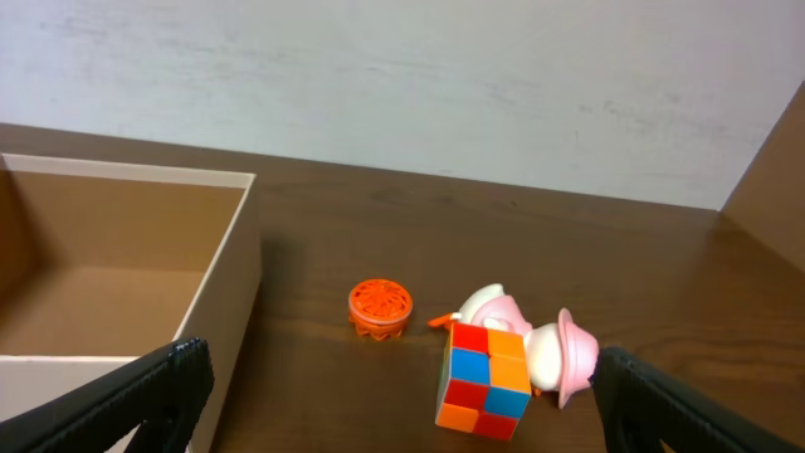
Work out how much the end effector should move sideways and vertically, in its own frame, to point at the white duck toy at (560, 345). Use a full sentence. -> It's 4.4 inches right and 4.8 inches down in the gripper's frame.
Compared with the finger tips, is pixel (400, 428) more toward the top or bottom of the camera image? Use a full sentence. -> Pixel (400, 428) is nearer the bottom of the camera image than the finger tips.
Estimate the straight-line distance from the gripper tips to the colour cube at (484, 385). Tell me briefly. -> 6.5 inches from the fingertips.
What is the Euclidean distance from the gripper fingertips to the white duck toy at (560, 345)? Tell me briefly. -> Around 8.8 inches, I'd say.
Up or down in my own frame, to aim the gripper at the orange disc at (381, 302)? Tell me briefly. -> It's down.
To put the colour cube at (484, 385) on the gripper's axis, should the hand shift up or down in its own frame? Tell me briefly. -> The gripper should go down.
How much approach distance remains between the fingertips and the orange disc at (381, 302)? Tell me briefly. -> About 8.0 inches.
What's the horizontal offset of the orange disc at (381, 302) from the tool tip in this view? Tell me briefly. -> Roughly 0.6 inches left for the orange disc at (381, 302).
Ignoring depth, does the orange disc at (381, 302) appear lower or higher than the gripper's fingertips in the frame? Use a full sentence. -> In the frame, the orange disc at (381, 302) appears higher than the gripper's fingertips.
